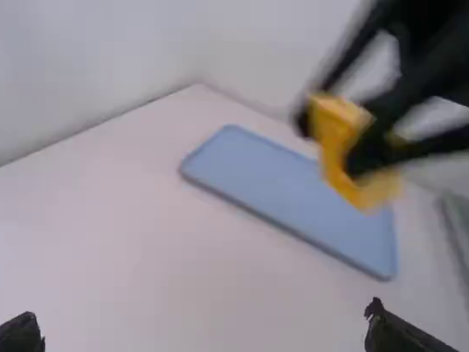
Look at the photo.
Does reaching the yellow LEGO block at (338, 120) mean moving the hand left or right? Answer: Right
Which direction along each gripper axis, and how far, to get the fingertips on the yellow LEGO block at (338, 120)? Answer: Right 5.4 cm, up 4.6 cm and forward 6.6 cm
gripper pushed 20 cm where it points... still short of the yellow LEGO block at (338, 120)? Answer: No
